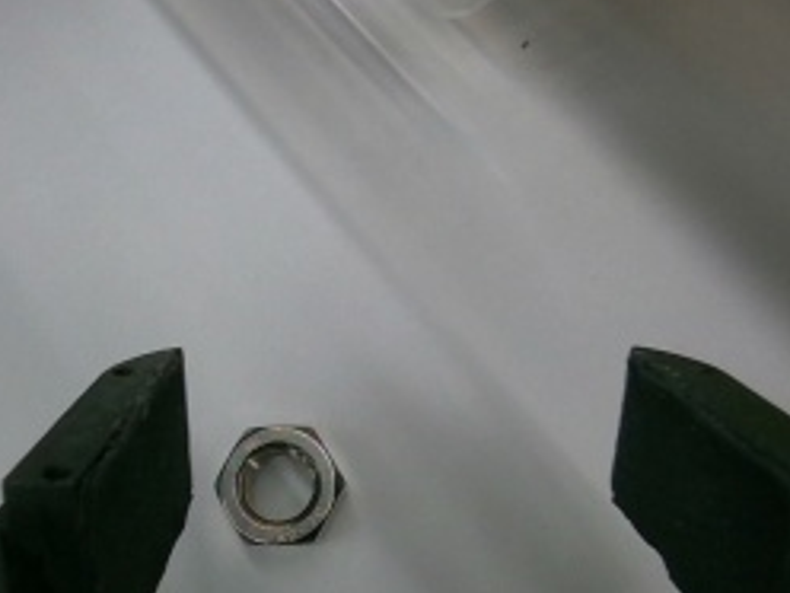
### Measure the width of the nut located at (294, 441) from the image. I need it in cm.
Around 2.1cm.

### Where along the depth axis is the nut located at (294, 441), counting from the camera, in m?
Around 0.134m.

